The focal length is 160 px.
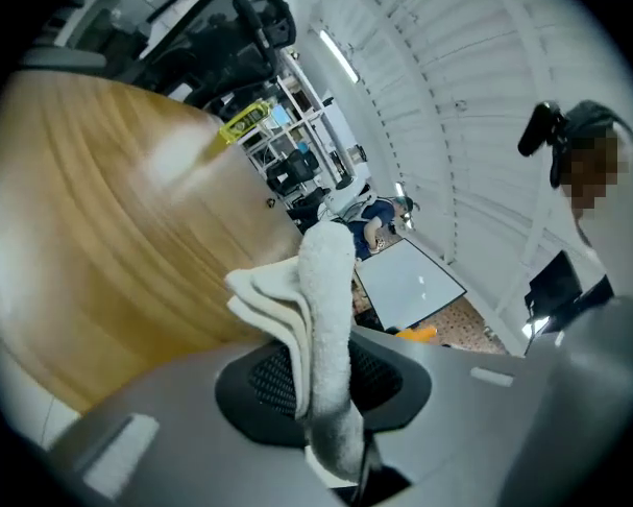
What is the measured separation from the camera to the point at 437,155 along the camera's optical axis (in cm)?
182.4

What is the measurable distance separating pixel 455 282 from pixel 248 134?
3038mm

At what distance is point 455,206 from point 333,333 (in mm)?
3382

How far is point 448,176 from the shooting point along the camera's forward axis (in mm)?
1936

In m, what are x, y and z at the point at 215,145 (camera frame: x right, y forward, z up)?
(-0.225, 0.273, 0.238)

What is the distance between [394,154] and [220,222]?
421.7 centimetres

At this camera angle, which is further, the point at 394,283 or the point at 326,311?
the point at 394,283

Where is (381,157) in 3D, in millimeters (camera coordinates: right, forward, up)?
(1605, 3388, 2413)

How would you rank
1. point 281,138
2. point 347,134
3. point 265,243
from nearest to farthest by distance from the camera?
point 265,243 < point 281,138 < point 347,134

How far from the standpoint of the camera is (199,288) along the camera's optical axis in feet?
0.426

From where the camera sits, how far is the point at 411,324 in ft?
4.187

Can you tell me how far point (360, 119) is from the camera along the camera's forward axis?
2.920 metres

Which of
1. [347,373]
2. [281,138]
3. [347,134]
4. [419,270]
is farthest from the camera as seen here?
[347,134]

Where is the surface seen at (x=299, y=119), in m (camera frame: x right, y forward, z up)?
(-0.337, 2.492, 2.598)

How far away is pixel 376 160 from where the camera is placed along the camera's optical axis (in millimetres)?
3485

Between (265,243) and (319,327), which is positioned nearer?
(319,327)

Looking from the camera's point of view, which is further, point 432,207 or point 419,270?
point 432,207

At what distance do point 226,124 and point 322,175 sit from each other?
11.481ft

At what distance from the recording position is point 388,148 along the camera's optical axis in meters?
3.079

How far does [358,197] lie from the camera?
128.3cm

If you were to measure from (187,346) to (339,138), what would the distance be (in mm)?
3731

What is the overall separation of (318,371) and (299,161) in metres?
2.554

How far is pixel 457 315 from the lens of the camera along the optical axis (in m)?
2.214
